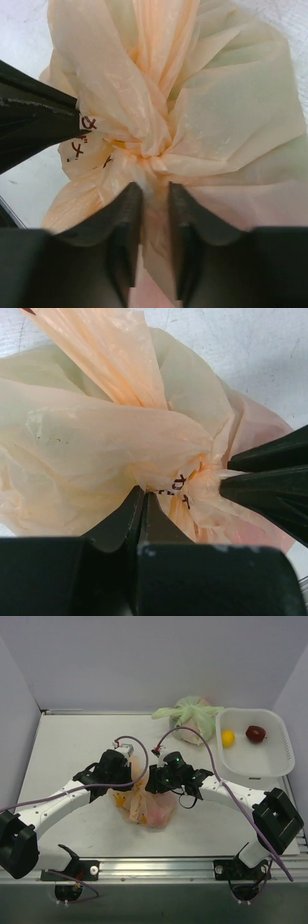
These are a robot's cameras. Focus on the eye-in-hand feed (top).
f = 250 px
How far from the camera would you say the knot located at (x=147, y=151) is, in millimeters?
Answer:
Its depth is about 132 millimeters.
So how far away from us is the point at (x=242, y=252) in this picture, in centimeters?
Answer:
Around 3.9 centimeters.
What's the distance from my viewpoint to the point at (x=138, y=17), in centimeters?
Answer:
Close to 12.9 centimeters.
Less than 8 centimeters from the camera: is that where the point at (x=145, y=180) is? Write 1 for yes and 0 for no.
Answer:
0
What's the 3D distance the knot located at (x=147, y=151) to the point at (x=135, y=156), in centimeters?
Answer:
Around 0.9 centimeters, point to point.
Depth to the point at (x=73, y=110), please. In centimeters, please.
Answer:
It's 14.6 centimeters away.
